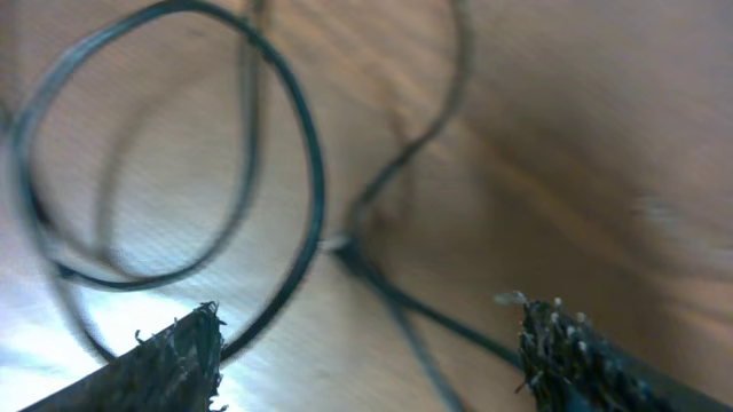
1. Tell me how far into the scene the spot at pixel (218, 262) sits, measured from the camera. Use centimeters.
18.2 cm
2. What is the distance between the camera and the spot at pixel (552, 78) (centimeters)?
21.6 cm
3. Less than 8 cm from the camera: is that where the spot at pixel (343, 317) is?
No
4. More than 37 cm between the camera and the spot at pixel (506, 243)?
No
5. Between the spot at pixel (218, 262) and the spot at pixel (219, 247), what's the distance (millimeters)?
7 mm
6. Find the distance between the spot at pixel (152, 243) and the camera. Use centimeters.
18.0 cm
